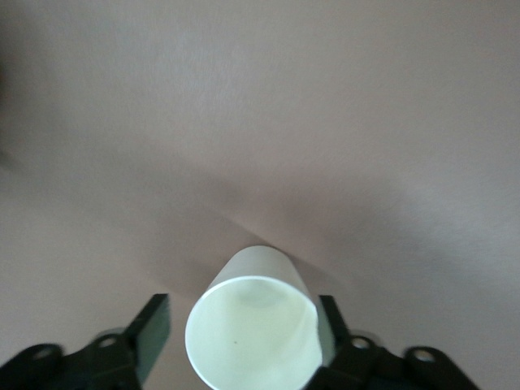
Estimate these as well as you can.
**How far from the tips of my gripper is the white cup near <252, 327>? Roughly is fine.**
7 cm

